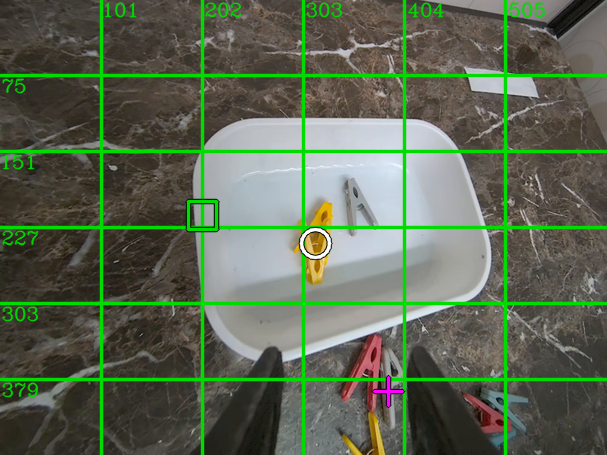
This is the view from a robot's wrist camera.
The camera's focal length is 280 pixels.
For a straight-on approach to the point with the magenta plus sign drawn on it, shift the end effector 0.039 m to the right and 0.156 m down.
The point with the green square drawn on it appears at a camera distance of 0.183 m.
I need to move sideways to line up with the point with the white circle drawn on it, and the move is 0.025 m to the left.
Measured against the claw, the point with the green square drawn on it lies left.
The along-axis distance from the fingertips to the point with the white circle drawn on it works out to 0.152 m.
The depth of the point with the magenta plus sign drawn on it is 0.243 m.
